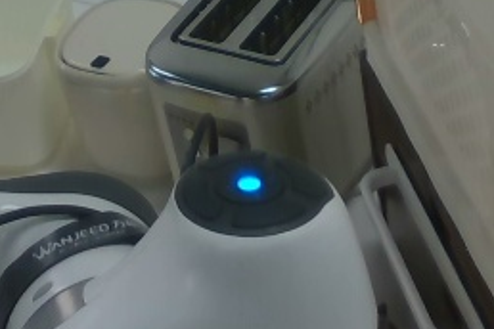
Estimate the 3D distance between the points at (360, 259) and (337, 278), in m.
0.02
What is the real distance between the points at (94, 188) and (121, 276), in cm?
9.6
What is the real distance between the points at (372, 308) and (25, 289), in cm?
16.4
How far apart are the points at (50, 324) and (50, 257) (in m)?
0.04
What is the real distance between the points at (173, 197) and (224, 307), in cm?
5.5
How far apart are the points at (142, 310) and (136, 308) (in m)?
0.003
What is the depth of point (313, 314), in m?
0.51
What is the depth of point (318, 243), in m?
0.51
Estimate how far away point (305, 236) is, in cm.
50.2
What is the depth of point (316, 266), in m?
0.51
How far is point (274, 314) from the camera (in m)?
0.51
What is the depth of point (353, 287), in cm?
52.2
